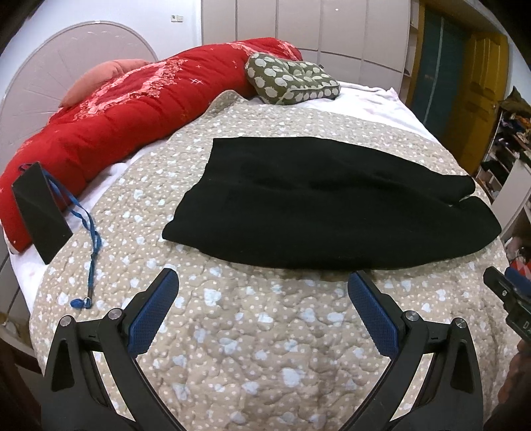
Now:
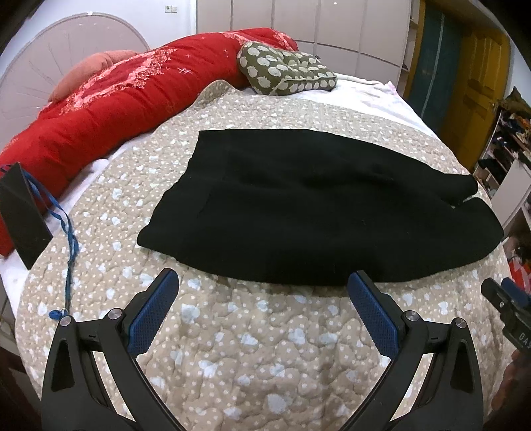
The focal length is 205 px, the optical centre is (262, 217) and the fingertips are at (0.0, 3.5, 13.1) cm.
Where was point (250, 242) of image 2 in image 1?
[265, 234]
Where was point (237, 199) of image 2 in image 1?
[252, 199]
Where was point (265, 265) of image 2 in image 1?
[278, 255]
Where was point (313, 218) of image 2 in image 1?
[320, 215]
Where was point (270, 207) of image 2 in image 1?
[282, 205]
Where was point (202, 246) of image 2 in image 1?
[223, 238]
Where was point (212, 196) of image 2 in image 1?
[230, 196]
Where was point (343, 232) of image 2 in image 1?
[346, 226]
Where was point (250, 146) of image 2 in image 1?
[261, 152]
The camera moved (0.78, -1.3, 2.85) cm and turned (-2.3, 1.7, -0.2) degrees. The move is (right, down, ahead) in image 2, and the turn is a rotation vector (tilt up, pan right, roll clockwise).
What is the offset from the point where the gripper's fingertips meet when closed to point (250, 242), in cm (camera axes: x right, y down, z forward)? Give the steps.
Same point in image 1: (265, 234)
Lens distortion: small
With the camera's turn undone = (265, 234) rotated by (2.3, -1.7, 0.2) degrees = (259, 226)
Shift in y = 226 - 242 = -16 px
Pixels from centre = 226 - 217 = 9 px
Depth = (focal length * move down - pixels from centre * move ahead) / shift = (205 * (-1.3) - 9 * 2.85) / (-16) = (-266.5 - 25.65) / (-16) = -292.15 / (-16) = 18.3 cm
Right of the camera = (x - centre x) * depth / focal length = (250 - 262) * 18.3 / 205 = -1.1 cm
Down from the camera = (y - centre y) * depth / focal length = (242 - 217) * 18.3 / 205 = 2.2 cm
From the fingertips = (right, down, depth) - fingertips = (-1.1, 2.2, 18.3) - (0.0, 3.5, 13.1) = (-1.1, -1.3, 5.2) cm
Between the fingers? no
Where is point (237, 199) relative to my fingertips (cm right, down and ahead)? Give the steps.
Same point in image 1: (252, 199)
Lens distortion: small
With the camera's turn undone = (252, 199) rotated by (2.3, -1.7, 0.2) degrees = (246, 191)
Shift in x = 246 - 237 = 9 px, too small to triangulate
Depth by eye ~ 20.6 cm
Right of the camera = (x - centre x) * depth / focal length = (237 - 262) * 20.6 / 205 = -2.5 cm
Down from the camera = (y - centre y) * depth / focal length = (199 - 217) * 20.6 / 205 = -1.8 cm
From the fingertips = (right, down, depth) - fingertips = (-2.5, -1.8, 20.6) - (0.0, 3.5, 13.1) = (-2.5, -5.3, 7.5) cm
Between the fingers? no
